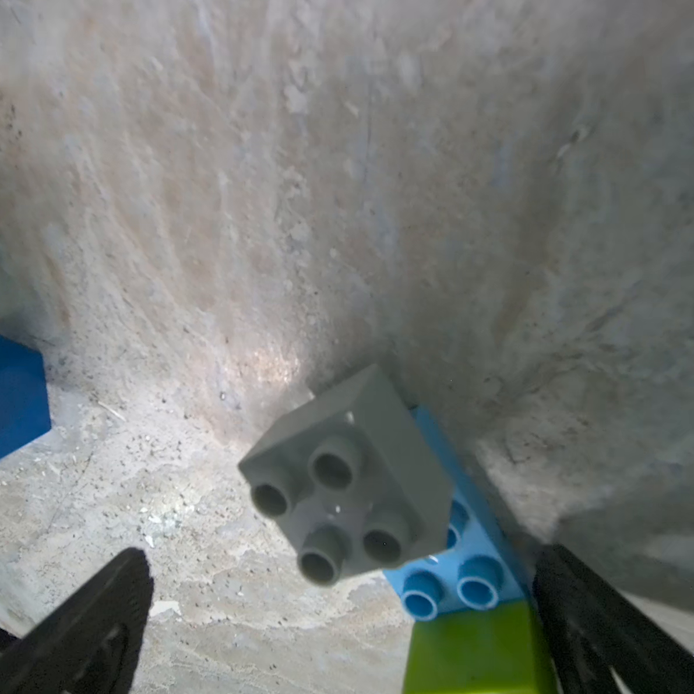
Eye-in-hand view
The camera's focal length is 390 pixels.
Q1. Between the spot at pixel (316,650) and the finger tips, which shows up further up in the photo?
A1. the finger tips

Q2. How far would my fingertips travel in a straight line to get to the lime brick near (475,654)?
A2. 3.4 cm

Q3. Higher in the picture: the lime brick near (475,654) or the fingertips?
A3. the fingertips

